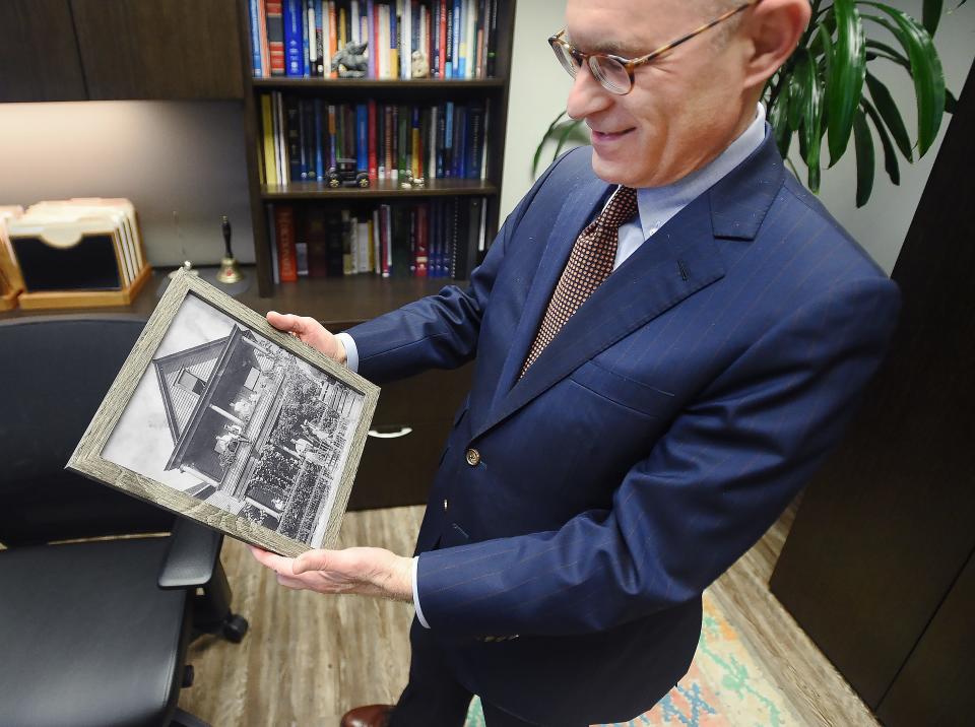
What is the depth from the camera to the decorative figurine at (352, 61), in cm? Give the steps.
Opposite edges: (352, 41), (352, 78)
Real size across the line of sight ≈ 10.0 cm
Size in the image = 78 − 41 = 37 px
Focal length ≈ 650 px
Distance from the camera = focal length × real size ÷ size in the image = 650 × 10.0 ÷ 37 = 175.7 cm
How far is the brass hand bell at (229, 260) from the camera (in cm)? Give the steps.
Opposite edges: (222, 217), (236, 283)
Real size across the line of sight ≈ 21.2 cm
Size in the image = √((236 − 222)² + (283 − 217)²) = 67 px
Distance from the camera = focal length × real size ÷ size in the image = 650 × 21.2 ÷ 67 = 205.7 cm
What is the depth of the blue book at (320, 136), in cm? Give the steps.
Opposite edges: (318, 99), (320, 181)
Real size across the line of sight ≈ 23.8 cm
Size in the image = √((320 − 318)² + (181 − 99)²) = 82 px
Distance from the camera = focal length × real size ÷ size in the image = 650 × 23.8 ÷ 82 = 188.7 cm
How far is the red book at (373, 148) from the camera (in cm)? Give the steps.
Opposite edges: (373, 101), (373, 184)
Real size across the line of sight ≈ 24.7 cm
Size in the image = 184 − 101 = 83 px
Distance from the camera = focal length × real size ÷ size in the image = 650 × 24.7 ÷ 83 = 193.4 cm
